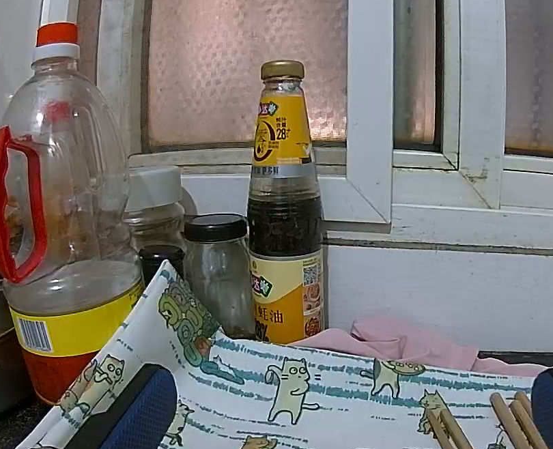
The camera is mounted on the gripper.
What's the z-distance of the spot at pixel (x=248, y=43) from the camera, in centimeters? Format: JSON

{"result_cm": 41.0}

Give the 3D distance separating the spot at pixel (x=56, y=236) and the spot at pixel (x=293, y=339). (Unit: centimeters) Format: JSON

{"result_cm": 19.5}

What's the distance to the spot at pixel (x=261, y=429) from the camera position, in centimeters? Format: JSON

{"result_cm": 25.3}

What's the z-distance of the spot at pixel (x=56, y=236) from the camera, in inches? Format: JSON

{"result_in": 9.3}

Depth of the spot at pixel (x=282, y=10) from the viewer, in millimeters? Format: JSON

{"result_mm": 391}

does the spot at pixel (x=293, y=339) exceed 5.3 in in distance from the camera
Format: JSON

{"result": true}

